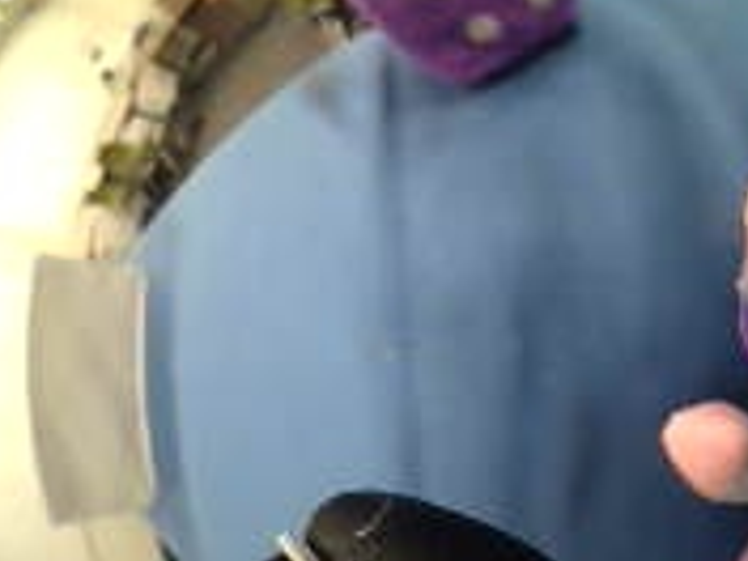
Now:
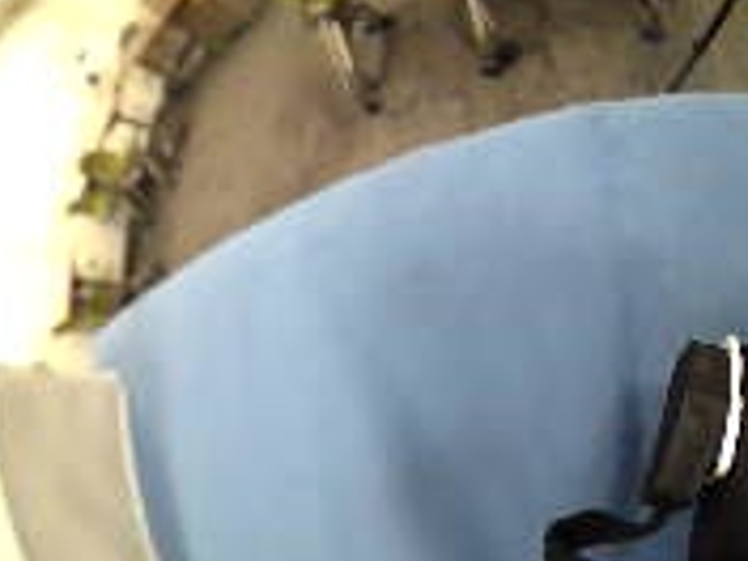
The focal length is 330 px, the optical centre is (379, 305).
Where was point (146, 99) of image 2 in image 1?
[160, 95]
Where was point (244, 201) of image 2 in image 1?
hidden
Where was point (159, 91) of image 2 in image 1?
[172, 87]
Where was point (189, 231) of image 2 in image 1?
hidden
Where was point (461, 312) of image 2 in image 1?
[334, 109]
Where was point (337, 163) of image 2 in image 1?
hidden
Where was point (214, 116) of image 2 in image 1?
[226, 111]
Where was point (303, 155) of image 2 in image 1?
hidden
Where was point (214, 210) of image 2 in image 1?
hidden
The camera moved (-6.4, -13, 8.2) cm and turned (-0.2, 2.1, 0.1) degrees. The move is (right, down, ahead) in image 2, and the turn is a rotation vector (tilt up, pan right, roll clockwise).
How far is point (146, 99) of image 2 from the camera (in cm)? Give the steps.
Match in image 1: (160, 95)
Lens distortion: too large to triangulate
Estimated depth ~ 260.7 cm
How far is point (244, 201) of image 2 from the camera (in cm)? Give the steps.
Match in image 1: hidden, so can't triangulate
Estimated depth ~ 151.9 cm
